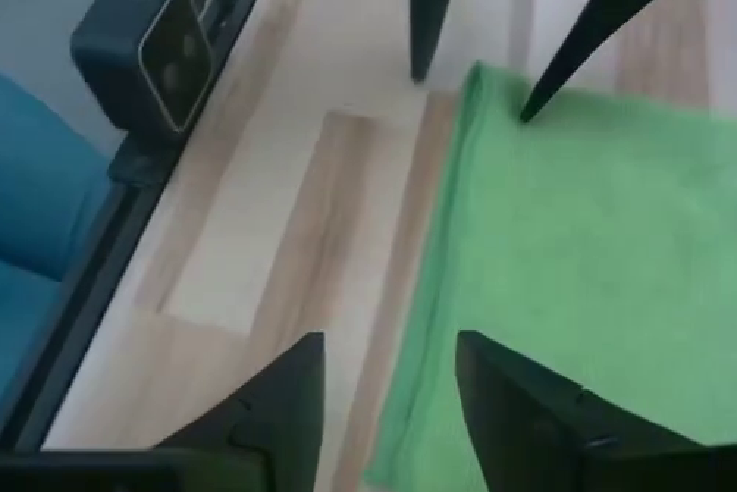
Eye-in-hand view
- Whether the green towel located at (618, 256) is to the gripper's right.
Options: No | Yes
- Yes
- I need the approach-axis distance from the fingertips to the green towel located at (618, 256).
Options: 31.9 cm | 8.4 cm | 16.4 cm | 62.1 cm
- 8.4 cm
